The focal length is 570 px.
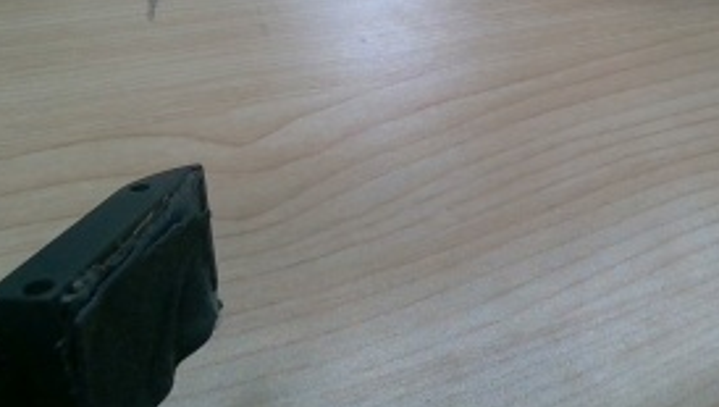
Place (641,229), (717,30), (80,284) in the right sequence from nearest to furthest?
(80,284), (641,229), (717,30)

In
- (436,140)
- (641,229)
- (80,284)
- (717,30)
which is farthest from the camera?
(717,30)

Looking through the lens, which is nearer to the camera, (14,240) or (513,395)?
(513,395)

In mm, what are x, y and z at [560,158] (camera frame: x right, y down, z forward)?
(55, -12, 151)

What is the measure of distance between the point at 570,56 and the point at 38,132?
0.158 metres

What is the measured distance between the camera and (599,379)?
0.373ft

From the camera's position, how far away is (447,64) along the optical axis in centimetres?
17.7

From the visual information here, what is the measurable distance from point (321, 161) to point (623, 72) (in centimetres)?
10.1

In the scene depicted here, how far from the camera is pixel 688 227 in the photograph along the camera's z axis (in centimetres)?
13.6

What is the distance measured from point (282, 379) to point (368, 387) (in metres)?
0.017

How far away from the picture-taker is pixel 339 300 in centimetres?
12.7

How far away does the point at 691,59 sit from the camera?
178mm

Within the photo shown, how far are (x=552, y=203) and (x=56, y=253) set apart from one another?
0.366ft

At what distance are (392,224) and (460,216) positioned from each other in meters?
0.017

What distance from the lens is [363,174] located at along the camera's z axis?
5.87 inches

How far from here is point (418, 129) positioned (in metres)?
0.159

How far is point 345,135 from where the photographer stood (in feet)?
0.519

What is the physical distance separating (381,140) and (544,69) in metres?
0.061

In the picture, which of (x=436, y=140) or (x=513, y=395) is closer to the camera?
(x=513, y=395)

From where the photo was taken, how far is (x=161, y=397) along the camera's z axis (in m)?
0.080

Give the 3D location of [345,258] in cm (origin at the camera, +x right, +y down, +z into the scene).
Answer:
(-0.3, 1.3, 13.4)

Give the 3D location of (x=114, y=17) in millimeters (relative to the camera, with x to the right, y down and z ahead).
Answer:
(-80, -61, 192)

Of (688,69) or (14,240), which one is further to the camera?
(688,69)
